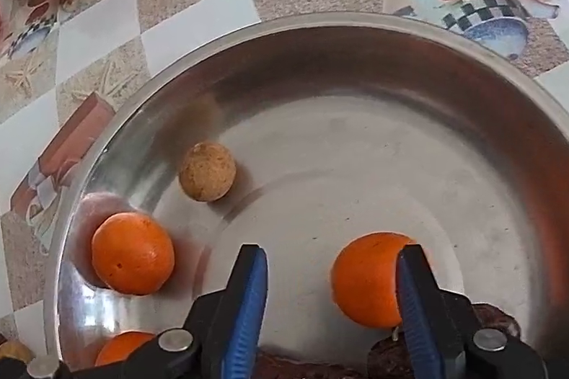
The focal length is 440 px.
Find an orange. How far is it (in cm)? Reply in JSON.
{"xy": [363, 272], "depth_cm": 14.3}
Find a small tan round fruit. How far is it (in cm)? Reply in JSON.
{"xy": [207, 171], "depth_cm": 17.6}
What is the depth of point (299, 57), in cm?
18.9
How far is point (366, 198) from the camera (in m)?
0.182
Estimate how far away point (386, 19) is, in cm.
17.6
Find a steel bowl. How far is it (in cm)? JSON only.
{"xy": [355, 125], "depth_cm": 19.2}
